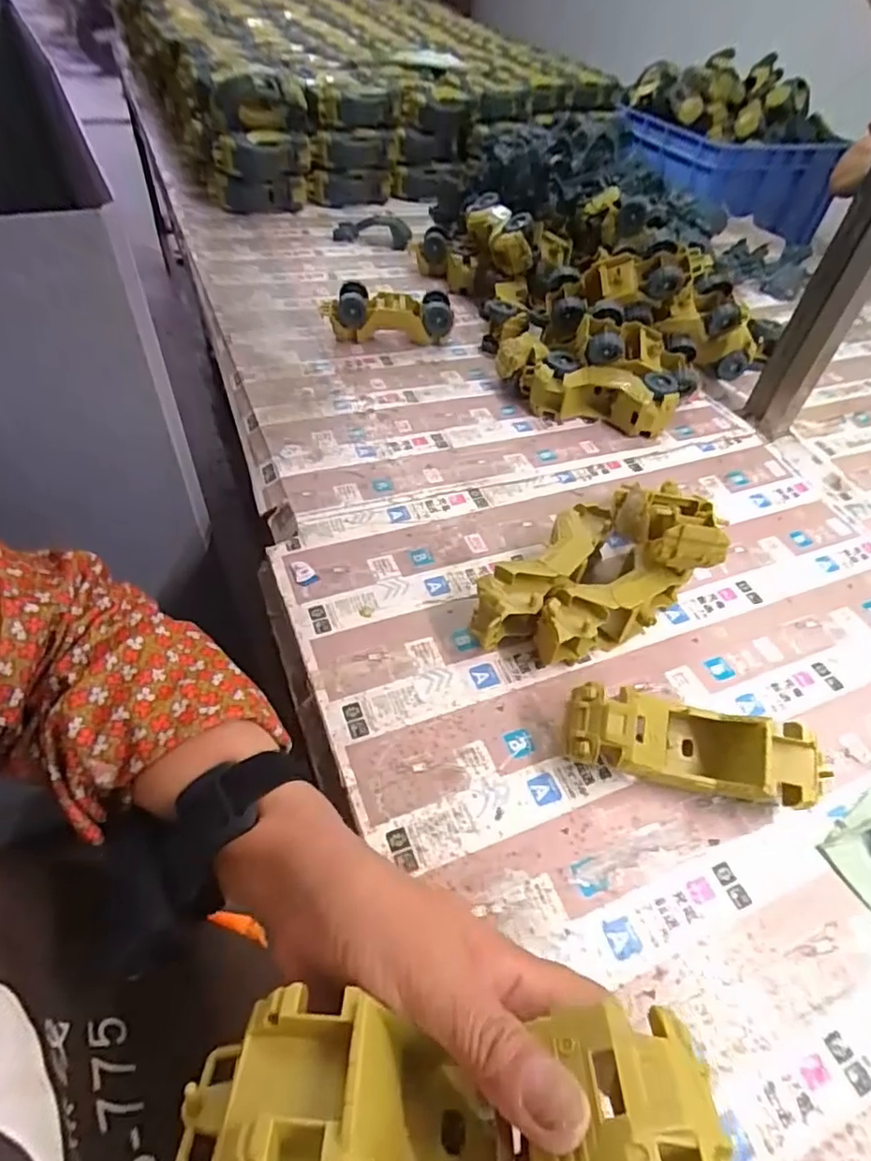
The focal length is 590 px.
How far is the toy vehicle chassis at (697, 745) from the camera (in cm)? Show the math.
Endpoints: (564, 717), (832, 775)
True span ≈ 18.6 cm
Span in the image = sqrt((832 - 564)^2 + (775 - 717)^2) = 274 px
Depth = focal length * true span / span in the image = 590 * 18.6 / 274 = 40.1 cm
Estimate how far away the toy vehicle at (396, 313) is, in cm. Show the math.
Endpoints: (321, 310), (454, 314)
True span ≈ 18.0 cm
Span in the image = sqrt((454 - 321)^2 + (314 - 310)^2) = 133 px
Depth = focal length * true span / span in the image = 590 * 18.0 / 133 = 79.8 cm
